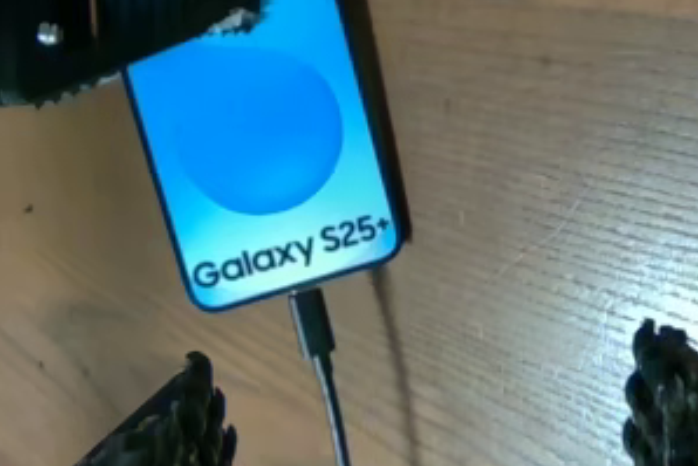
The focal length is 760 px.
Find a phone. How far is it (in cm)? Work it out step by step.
Position in the image: (251, 108)
Opposite edges: (126, 85), (342, 23)
Span in pixels = √((342 - 126)² + (85 - 23)²) = 225 px
True span ≈ 7.2 cm
Distance from the camera = focal length × true span / span in pixels = 760 × 7.2 / 225 = 24.3 cm
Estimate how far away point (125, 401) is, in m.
0.412
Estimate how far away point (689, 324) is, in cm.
21.0
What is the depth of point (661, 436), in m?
0.076
